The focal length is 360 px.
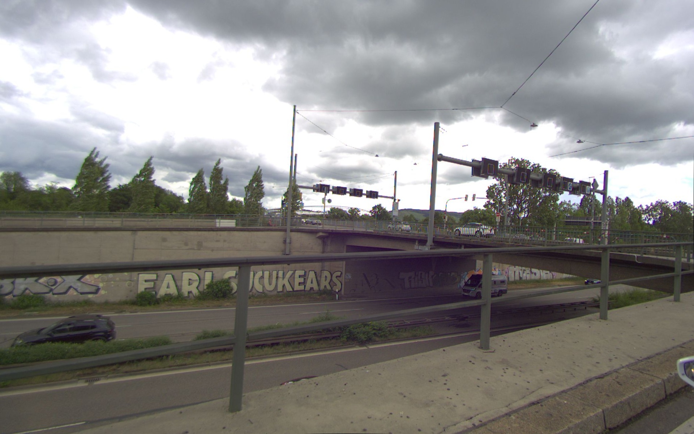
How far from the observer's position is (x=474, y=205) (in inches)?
2936

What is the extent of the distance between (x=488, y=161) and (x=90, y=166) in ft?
124

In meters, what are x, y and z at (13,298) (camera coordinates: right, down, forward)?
(-23.78, 5.33, 25.15)

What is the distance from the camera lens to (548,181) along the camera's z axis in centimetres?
3171

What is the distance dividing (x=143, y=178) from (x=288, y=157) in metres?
16.3

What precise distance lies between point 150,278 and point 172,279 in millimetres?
1678

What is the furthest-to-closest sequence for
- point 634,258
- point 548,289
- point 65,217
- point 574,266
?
point 548,289 → point 65,217 → point 574,266 → point 634,258

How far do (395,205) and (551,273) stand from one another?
1165 inches

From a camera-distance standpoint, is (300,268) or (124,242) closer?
(124,242)

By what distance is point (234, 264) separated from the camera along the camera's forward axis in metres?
32.9

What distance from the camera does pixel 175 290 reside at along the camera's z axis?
30.4 m

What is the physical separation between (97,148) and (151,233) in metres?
14.5

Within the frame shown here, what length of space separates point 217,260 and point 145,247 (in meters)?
5.78

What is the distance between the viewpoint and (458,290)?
1738 inches

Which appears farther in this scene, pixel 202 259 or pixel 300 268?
pixel 300 268

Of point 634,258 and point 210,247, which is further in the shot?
point 210,247

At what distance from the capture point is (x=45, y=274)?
85.7 ft

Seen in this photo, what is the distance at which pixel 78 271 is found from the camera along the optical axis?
88.8 ft

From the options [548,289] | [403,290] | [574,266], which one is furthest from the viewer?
[548,289]

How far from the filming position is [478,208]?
74600 mm

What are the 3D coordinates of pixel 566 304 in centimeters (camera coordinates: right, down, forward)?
(2110, 790, 3462)

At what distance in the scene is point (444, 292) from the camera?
41.7 metres

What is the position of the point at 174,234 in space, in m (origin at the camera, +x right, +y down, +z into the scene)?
(-14.94, 1.24, 30.34)
